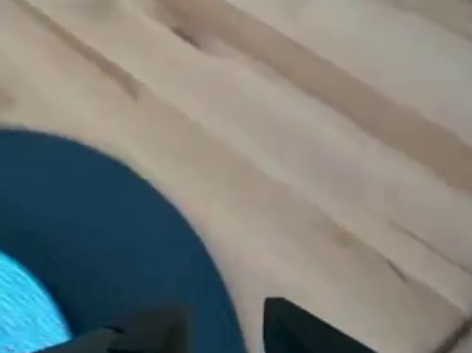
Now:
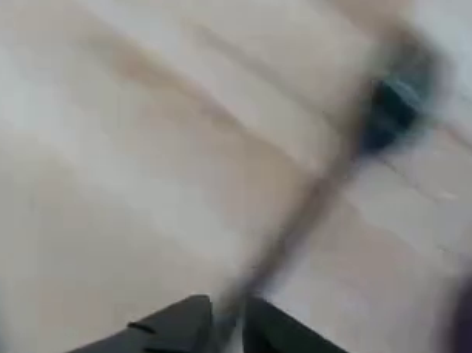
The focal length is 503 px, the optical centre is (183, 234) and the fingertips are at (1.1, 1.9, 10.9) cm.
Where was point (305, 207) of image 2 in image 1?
[455, 332]
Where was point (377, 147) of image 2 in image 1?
out of view
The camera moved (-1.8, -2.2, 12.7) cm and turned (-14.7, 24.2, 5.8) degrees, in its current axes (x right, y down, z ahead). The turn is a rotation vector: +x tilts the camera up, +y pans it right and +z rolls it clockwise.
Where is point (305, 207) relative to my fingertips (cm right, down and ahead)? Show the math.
Same point in image 1: (455, 332)
Lens distortion: small
With the camera's turn undone = (455, 332) rotated by (14.7, -24.2, -5.8) degrees = (219, 182)
Disparity in x = 219 - 305 = -86 px
Pixels from centre = 219 - 183 = 36 px
Depth = (focal length * move right - pixels from centre * move ahead) / disparity = (503 * (-1.8) - 36 * 12.7) / (-86) = (-905.4 - 457.2) / (-86) = -1362.6 / (-86) = 15.8 cm
Right of the camera = (x - centre x) * depth / focal length = (305 - 183) * 15.8 / 503 = 3.8 cm
Down from the camera = (y - centre y) * depth / focal length = (207 - 234) * 15.8 / 503 = -0.8 cm
From the fingertips = (right, down, depth) - fingertips = (3.8, -0.8, 15.8) - (1.1, 1.9, 10.9) = (2.7, -2.7, 4.9) cm
Between the fingers? no
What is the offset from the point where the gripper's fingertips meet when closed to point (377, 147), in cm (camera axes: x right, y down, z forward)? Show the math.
Same point in image 1: out of view, so can't triangulate
Estimated depth: about 17.1 cm
Right of the camera = (x - centre x) * depth / focal length = (377 - 183) * 17.1 / 503 = 6.6 cm
Down from the camera = (y - centre y) * depth / focal length = (147 - 234) * 17.1 / 503 = -3.0 cm
From the fingertips = (right, down, depth) - fingertips = (6.6, -3.0, 17.1) - (1.1, 1.9, 10.9) = (5.5, -4.9, 6.2) cm
Between the fingers? no
